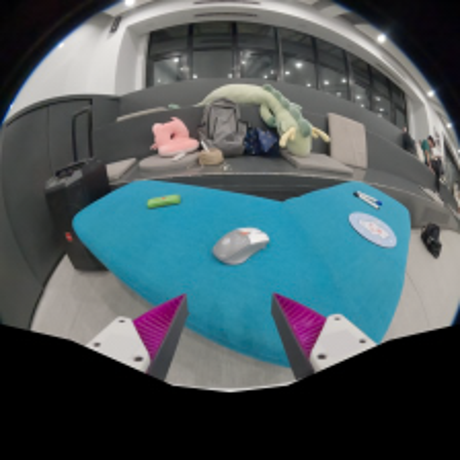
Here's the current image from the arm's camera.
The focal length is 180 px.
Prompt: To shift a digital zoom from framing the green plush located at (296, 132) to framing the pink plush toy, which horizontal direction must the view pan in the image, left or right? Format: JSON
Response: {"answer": "left"}

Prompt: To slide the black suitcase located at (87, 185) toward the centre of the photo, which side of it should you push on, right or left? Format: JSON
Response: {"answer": "left"}

